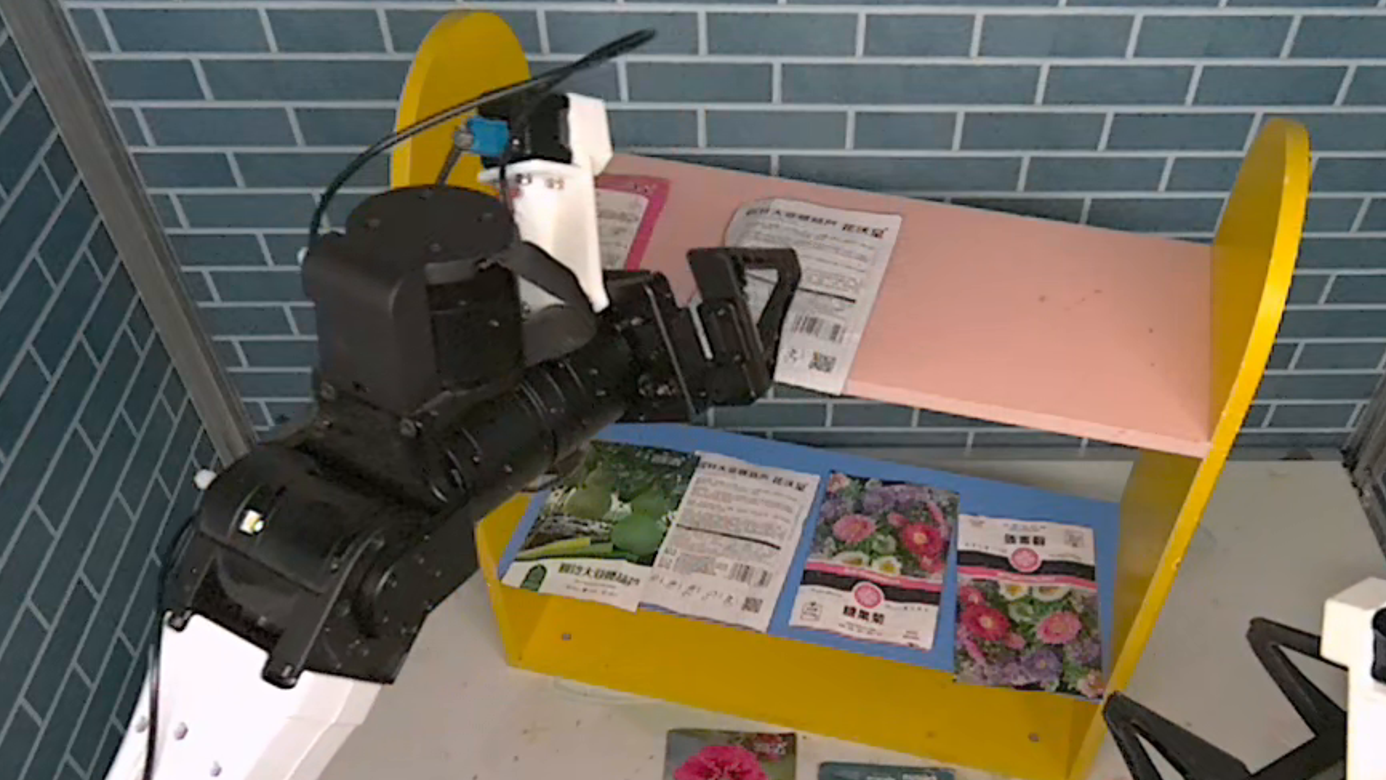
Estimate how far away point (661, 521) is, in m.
0.983
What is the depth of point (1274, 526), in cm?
119.3
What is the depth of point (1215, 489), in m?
0.708
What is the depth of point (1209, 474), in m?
0.696
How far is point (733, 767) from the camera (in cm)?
99.6
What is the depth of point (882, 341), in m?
0.731
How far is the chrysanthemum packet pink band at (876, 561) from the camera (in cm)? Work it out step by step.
Actual size: about 12.3 cm
Opposite edges: (802, 546), (951, 576)
Size in pixels = sqrt((951 - 802)^2 + (576 - 546)^2) = 152 px
Focal length: about 1180 px
Distance = focal length * actual size / size in pixels = 1180 * 12.3 / 152 = 95.5 cm
